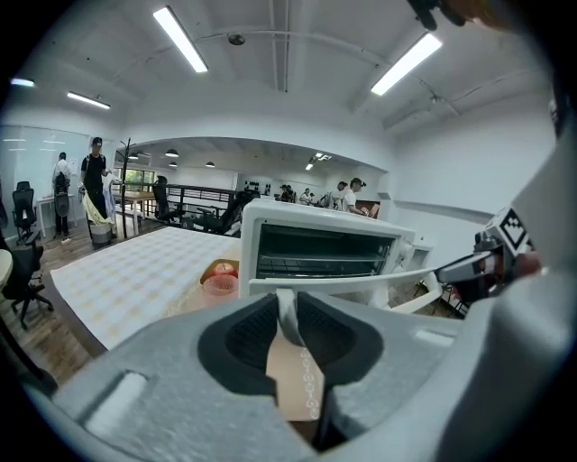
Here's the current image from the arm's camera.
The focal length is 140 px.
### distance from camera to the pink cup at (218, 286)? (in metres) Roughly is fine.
0.26 metres

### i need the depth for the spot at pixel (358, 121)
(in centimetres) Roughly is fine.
239 centimetres

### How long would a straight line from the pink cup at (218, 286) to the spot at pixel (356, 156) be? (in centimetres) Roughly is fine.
334 centimetres

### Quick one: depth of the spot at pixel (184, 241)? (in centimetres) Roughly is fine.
61 centimetres

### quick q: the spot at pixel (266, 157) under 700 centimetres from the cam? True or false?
true

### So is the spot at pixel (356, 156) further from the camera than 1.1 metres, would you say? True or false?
true

